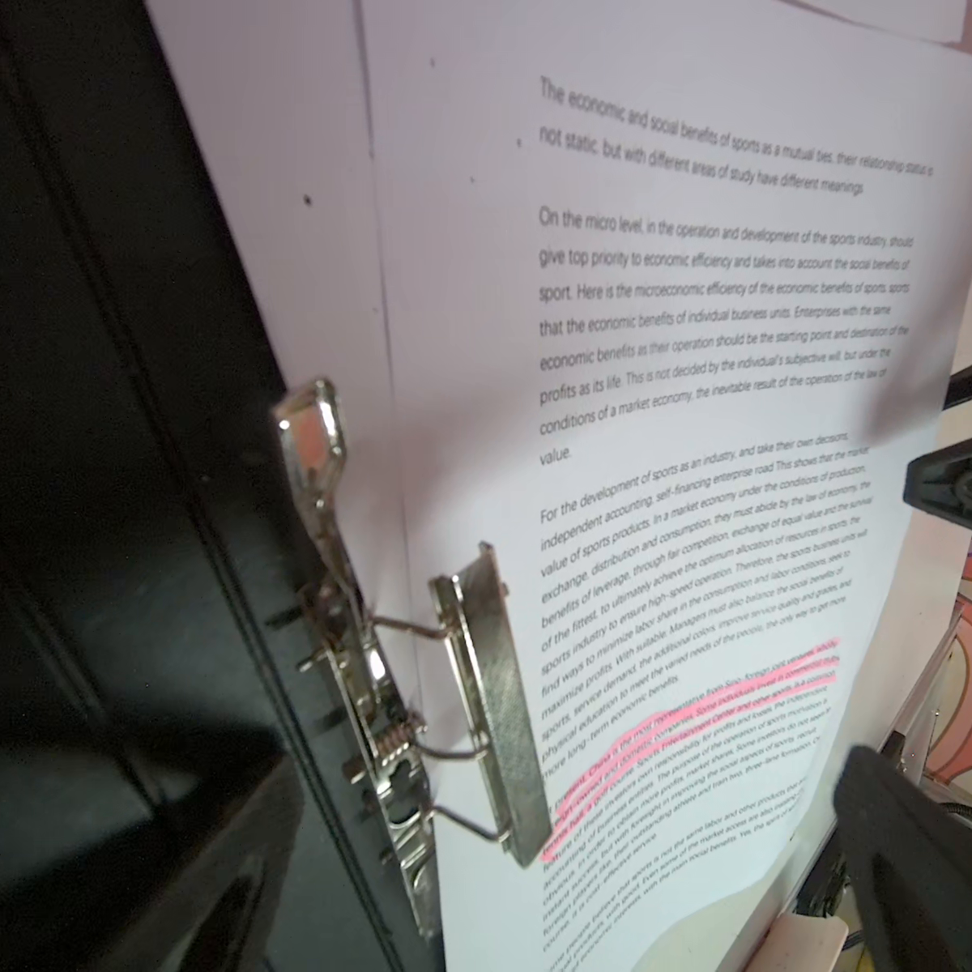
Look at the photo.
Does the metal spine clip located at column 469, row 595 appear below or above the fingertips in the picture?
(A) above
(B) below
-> A
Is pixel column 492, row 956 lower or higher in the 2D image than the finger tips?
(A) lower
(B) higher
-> A
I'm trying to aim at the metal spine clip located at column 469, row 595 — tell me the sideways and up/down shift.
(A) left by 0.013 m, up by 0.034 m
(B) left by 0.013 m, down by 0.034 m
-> A
